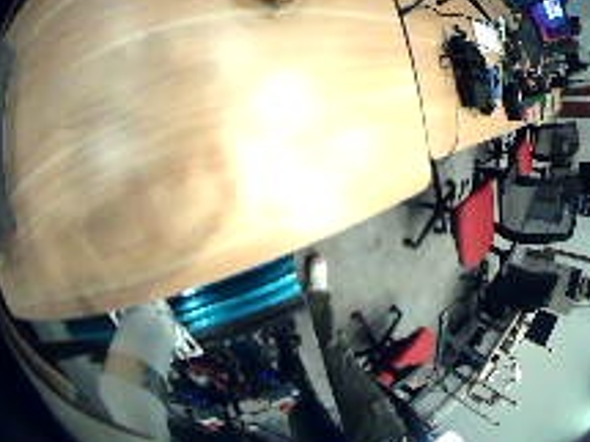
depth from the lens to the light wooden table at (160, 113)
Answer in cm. That's 20.1 cm.
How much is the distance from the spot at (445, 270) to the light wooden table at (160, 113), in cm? Best guess: 219.7 cm.
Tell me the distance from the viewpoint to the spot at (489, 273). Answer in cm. Around 195.2 cm.
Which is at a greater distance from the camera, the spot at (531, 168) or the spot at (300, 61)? Probably the spot at (531, 168).
